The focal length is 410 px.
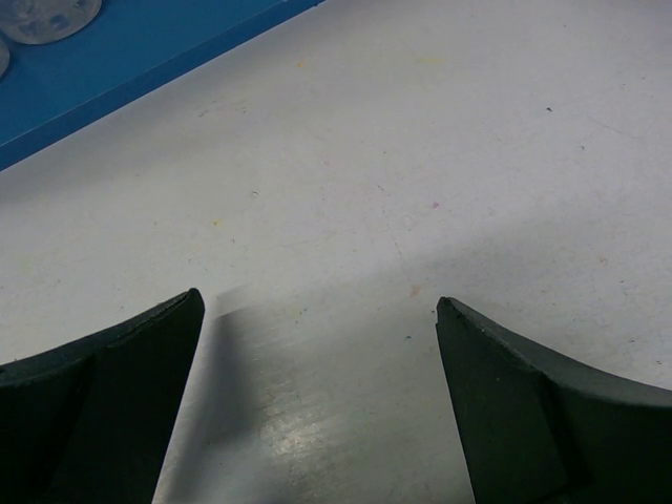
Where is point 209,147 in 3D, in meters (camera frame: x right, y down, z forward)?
(-0.064, -0.055, 0.209)

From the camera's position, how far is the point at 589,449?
0.197 feet

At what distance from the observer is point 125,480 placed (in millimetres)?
97

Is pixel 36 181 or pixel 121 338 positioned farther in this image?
pixel 36 181

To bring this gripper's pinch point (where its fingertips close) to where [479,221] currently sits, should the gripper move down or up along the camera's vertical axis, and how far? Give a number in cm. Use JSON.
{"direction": "up", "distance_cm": 3.2}

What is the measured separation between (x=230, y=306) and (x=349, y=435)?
6.8 cm

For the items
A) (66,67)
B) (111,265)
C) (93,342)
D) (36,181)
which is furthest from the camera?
(66,67)

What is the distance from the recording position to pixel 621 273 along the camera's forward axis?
0.156 m

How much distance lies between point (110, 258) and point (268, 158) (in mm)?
86

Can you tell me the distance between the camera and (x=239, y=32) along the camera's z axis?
240 millimetres

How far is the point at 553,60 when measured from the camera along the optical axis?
21.2cm

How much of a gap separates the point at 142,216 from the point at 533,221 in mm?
175

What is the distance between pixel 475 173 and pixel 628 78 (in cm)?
9.8

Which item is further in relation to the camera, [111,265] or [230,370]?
[111,265]

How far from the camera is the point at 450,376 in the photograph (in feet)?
0.431

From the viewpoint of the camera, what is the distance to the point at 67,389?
0.076 metres

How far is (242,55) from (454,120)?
130 mm

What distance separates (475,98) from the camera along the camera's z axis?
0.205 meters

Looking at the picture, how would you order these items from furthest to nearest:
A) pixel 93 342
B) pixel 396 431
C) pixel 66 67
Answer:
pixel 66 67
pixel 396 431
pixel 93 342

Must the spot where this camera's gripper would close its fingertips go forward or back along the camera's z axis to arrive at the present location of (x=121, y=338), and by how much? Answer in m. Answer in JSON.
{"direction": "back", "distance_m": 0.051}

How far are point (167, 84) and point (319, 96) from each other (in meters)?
0.091

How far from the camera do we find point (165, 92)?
23.2 centimetres

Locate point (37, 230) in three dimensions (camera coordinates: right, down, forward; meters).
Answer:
(-0.144, -0.012, 0.196)

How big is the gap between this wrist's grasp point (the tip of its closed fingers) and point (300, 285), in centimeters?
2.1

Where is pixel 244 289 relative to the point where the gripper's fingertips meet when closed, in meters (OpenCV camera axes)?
(-0.031, -0.003, 0.020)

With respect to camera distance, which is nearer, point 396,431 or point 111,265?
point 396,431

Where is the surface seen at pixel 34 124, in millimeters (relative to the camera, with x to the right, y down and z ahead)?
(-161, -70, 218)
